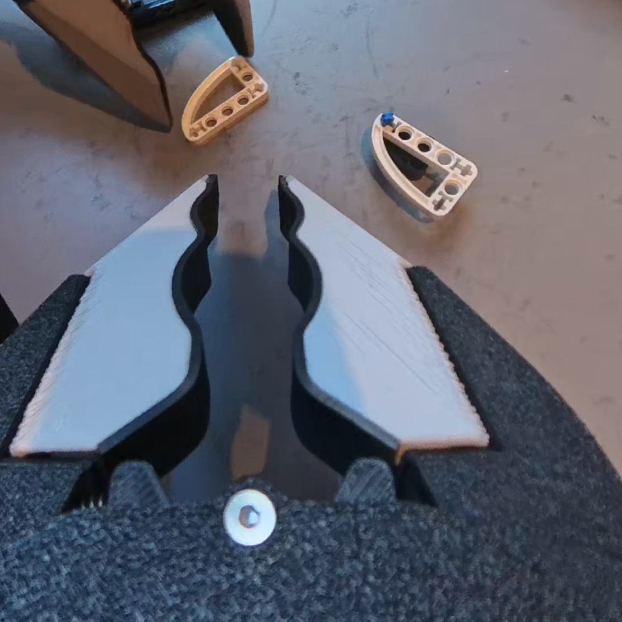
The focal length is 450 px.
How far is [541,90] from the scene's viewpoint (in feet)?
0.569

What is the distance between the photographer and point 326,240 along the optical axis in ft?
0.348

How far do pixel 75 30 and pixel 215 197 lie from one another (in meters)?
0.065

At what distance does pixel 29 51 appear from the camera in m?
0.174

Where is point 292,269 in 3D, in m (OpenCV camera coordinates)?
(-0.005, -0.011, 0.111)

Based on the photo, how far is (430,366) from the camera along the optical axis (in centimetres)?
8.1

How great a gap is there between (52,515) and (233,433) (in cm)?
9.7

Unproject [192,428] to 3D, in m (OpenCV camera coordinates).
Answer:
(-0.020, 0.018, 0.076)

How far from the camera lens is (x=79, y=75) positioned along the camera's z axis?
0.564 ft

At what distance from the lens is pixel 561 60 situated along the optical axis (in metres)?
0.176

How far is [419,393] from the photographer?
0.077 m

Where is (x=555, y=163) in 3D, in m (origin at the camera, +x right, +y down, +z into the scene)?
(0.087, -0.055, 0.169)

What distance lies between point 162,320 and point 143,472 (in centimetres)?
2.9

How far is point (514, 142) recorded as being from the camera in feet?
0.559

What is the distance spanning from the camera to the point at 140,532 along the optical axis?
0.175 ft
